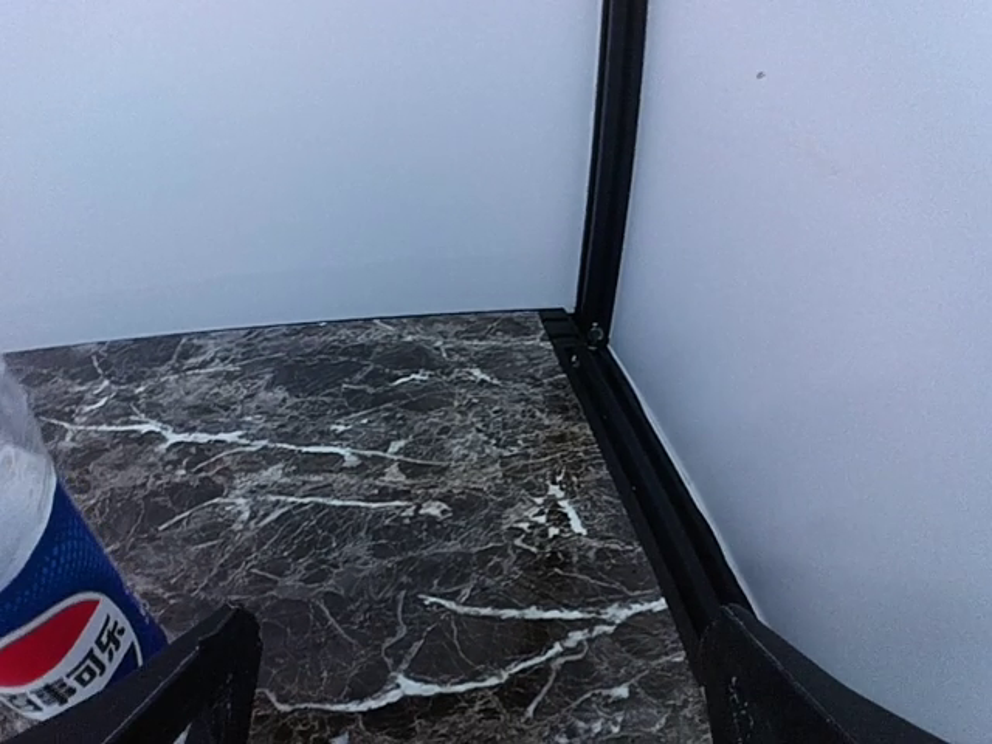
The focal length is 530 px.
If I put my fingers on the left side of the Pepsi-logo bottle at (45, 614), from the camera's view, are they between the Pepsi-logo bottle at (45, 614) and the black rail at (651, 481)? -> no
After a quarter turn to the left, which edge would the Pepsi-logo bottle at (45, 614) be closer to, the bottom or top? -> bottom
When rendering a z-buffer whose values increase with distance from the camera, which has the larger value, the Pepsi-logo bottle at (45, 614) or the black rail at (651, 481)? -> the black rail
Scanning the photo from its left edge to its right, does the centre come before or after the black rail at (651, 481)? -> before
